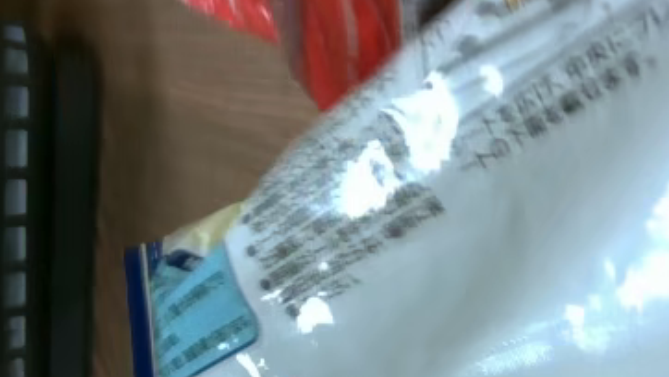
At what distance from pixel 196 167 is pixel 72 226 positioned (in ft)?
0.77

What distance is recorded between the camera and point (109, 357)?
17.78 inches

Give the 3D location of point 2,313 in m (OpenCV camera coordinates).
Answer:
(-0.249, 0.095, 0.476)

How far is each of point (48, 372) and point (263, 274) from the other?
0.45 meters

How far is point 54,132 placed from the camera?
1.545 ft

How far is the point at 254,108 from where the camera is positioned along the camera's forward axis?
25.0 cm

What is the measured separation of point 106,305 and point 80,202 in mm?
87

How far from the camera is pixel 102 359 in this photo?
0.47m

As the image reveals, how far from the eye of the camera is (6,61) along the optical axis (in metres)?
0.45

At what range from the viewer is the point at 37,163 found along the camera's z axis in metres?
0.47

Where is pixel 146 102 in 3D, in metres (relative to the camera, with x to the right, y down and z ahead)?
(-0.109, -0.050, 0.371)

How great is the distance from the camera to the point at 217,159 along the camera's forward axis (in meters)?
0.28

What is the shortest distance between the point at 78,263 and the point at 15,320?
61mm

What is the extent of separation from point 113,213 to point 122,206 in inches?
0.92

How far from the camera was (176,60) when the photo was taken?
328mm

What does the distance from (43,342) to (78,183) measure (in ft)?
0.43

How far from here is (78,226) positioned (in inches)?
19.35

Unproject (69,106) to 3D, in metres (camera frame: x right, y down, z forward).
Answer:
(-0.194, -0.060, 0.471)
